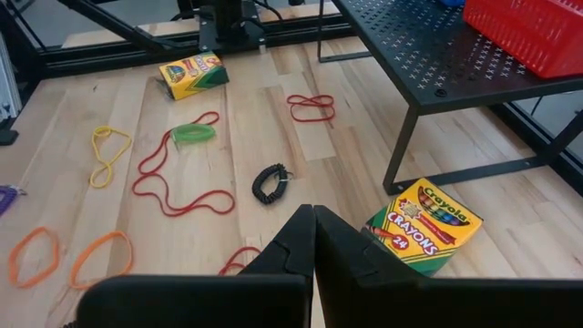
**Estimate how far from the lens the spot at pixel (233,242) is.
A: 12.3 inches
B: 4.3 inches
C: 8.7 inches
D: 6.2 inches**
A

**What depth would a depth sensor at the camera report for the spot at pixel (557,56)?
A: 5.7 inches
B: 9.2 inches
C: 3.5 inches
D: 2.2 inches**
B

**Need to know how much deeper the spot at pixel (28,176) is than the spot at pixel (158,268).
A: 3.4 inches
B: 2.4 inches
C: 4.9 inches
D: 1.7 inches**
A

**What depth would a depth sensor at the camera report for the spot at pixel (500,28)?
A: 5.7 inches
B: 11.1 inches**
B

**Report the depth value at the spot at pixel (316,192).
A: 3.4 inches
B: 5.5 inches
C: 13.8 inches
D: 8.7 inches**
C

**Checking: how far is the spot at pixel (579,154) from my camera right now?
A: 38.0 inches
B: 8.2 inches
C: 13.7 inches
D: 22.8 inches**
C

